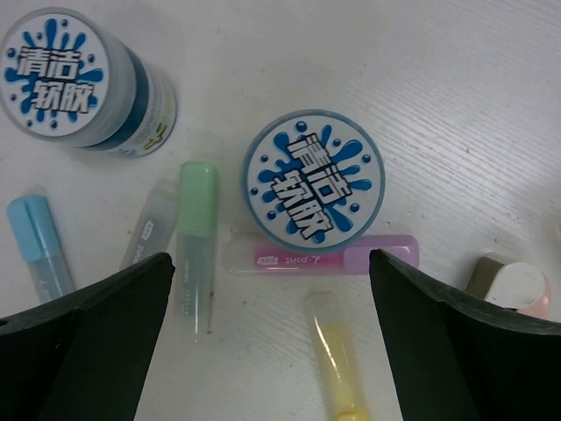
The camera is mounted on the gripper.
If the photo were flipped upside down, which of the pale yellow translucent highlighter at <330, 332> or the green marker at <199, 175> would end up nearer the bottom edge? the green marker
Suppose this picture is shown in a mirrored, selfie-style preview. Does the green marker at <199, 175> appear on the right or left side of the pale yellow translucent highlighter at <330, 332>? right
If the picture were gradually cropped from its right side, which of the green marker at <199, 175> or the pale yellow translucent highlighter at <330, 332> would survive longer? the green marker
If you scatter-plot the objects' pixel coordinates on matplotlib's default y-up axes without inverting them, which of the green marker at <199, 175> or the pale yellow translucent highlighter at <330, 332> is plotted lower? the green marker
